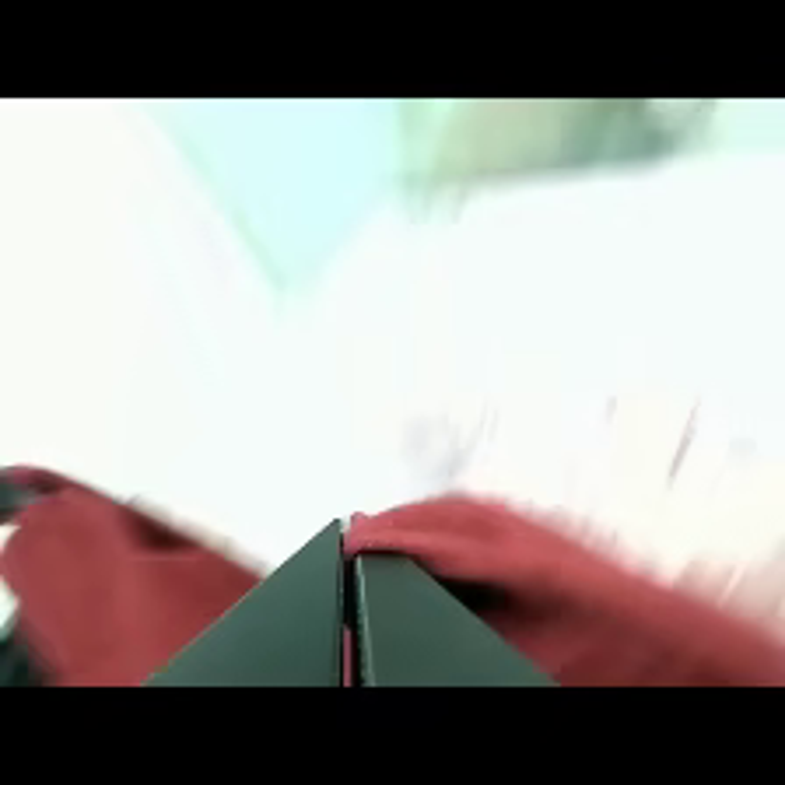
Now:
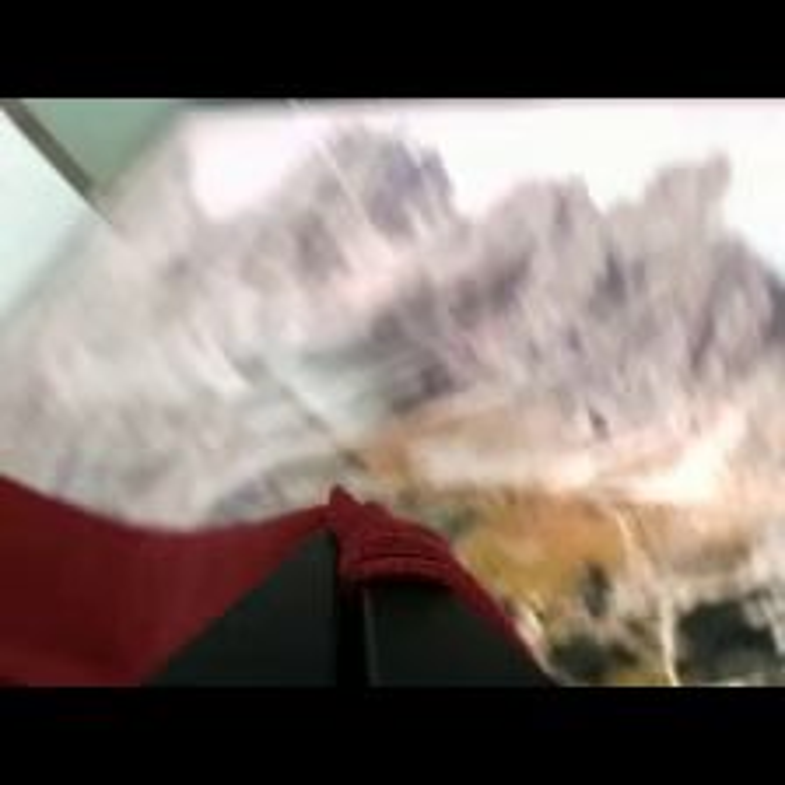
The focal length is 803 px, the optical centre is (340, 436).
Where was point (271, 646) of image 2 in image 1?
on the gripper
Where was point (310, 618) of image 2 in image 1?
on the gripper
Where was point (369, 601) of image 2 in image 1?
on the gripper
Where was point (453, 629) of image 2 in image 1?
on the gripper
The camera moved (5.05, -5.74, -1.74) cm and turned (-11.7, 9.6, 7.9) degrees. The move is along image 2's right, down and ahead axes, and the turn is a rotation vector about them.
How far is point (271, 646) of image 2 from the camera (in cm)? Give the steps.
In image 1: it moves with the camera, so can't triangulate
Depth ≈ 10.8 cm
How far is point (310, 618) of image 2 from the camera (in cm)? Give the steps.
In image 1: it moves with the camera, so can't triangulate
Depth ≈ 11.8 cm
